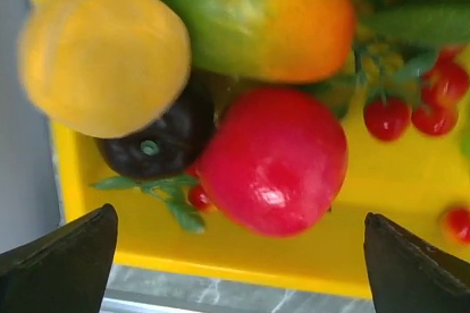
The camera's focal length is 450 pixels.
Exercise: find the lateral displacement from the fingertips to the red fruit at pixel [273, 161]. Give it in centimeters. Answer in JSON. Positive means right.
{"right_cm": 1.2}

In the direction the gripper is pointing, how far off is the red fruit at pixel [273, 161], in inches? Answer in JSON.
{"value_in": 2.0}

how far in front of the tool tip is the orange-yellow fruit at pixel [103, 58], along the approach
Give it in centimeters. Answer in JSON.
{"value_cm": 5.2}

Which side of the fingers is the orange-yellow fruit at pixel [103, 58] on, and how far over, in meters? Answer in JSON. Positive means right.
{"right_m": -0.051}

